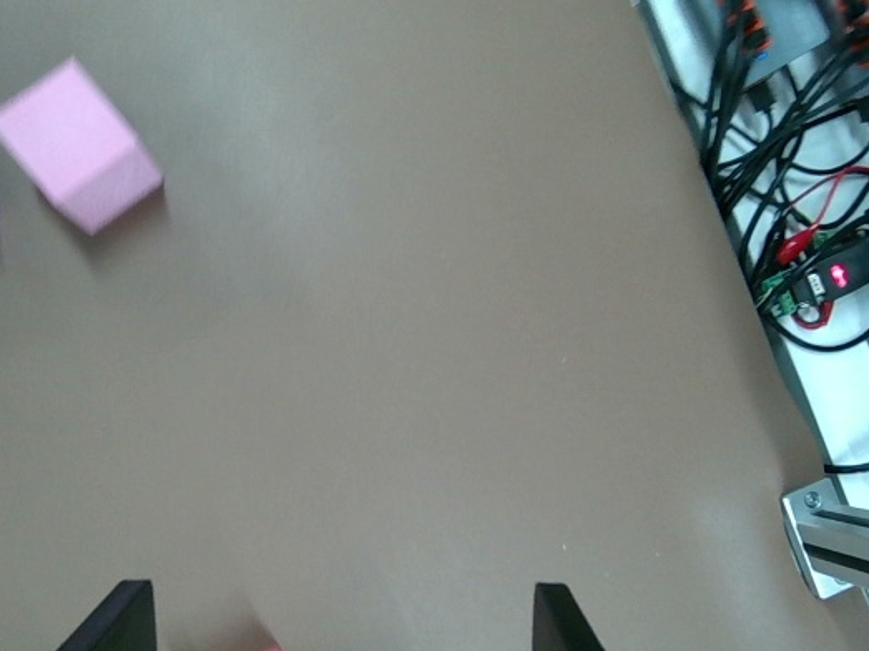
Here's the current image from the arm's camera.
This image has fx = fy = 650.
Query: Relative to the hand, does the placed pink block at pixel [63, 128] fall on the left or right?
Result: Left
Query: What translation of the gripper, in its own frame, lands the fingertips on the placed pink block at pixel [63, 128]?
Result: 17.5 centimetres to the left / 18.7 centimetres up / 22.2 centimetres forward
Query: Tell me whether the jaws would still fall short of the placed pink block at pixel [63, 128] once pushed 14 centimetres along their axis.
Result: Yes
